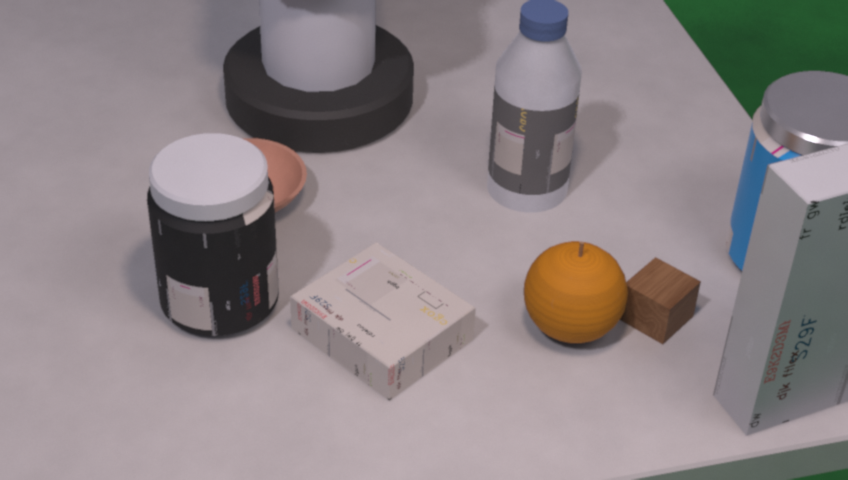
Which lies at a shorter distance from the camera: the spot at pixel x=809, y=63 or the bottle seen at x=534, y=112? the bottle seen at x=534, y=112
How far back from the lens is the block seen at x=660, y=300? 822 mm
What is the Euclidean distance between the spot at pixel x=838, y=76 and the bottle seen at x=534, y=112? 188 mm
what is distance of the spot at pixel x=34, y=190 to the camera 931 mm
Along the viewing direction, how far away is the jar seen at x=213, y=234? 771 mm
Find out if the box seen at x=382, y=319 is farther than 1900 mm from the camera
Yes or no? no
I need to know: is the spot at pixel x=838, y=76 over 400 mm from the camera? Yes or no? yes
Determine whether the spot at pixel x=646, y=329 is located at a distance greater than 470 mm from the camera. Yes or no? yes
